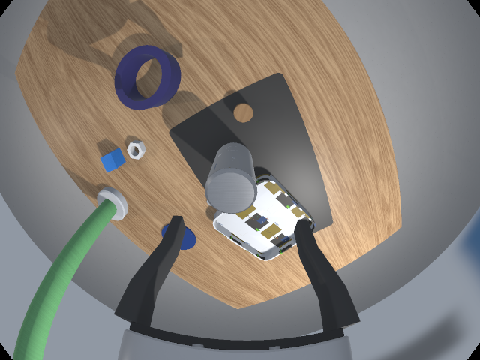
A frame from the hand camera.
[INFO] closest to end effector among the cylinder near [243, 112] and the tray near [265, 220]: The cylinder
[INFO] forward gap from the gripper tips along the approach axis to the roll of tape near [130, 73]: 19.7 cm
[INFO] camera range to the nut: 31.1 cm
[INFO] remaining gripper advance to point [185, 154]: 19.5 cm
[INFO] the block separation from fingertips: 29.9 cm
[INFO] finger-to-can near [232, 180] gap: 7.9 cm
